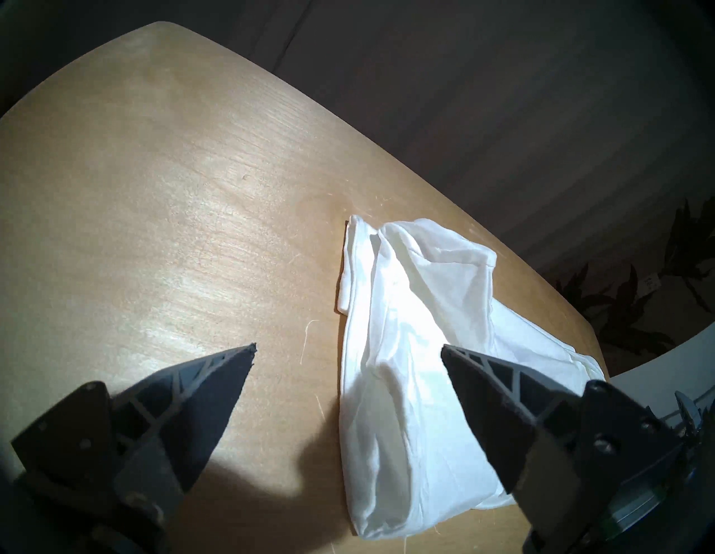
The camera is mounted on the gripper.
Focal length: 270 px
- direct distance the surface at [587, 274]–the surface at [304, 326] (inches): 62.9
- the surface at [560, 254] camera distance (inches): 47.6
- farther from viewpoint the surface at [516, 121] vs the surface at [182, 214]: surface at [516, 121]
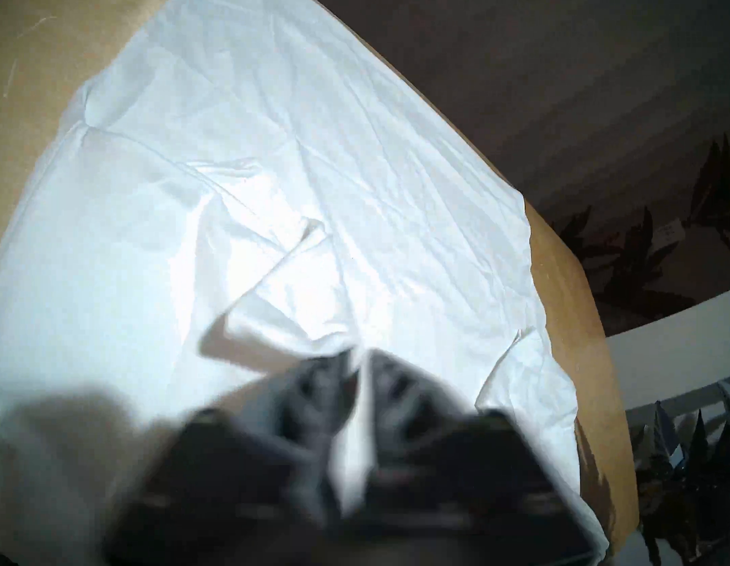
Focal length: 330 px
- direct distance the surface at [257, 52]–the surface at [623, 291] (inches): 56.4
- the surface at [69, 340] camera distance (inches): 3.8
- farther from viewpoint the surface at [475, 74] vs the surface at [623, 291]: surface at [623, 291]
